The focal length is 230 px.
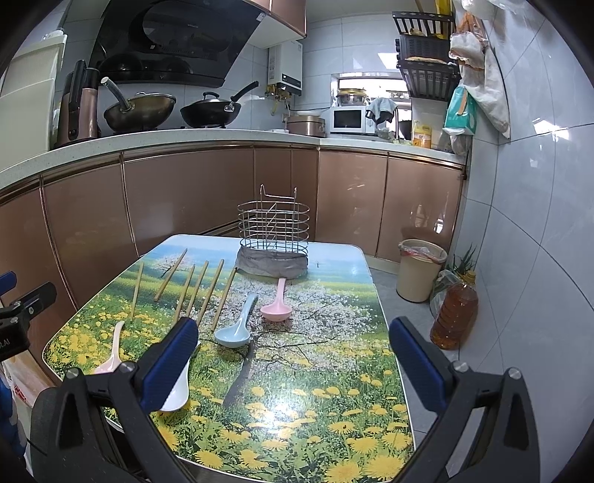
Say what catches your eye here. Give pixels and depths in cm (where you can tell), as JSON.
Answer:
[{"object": "flower-print table", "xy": [315, 372], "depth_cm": 26.0}, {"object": "wire basket", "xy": [273, 238]}]

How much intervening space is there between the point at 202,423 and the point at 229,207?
79.9 centimetres

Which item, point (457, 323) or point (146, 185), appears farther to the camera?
point (457, 323)

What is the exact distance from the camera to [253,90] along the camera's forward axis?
141.1 cm

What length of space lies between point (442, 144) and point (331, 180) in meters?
0.91

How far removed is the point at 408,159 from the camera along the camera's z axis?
1.07m

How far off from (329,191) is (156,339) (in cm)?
131.2

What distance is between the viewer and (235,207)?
2.943 feet

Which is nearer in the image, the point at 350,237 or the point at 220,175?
the point at 220,175

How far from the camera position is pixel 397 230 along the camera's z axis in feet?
4.11

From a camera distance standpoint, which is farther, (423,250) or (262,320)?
(423,250)

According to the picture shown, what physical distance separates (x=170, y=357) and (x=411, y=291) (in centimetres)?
122.9

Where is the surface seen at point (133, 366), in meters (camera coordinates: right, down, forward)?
(-0.059, 0.043, 0.060)

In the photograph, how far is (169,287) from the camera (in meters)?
0.42

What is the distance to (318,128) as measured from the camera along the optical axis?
1629mm

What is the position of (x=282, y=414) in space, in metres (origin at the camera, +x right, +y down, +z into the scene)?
(-0.013, 0.181, 0.202)

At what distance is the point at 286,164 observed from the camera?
1110 millimetres

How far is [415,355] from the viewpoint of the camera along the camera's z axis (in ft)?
0.25
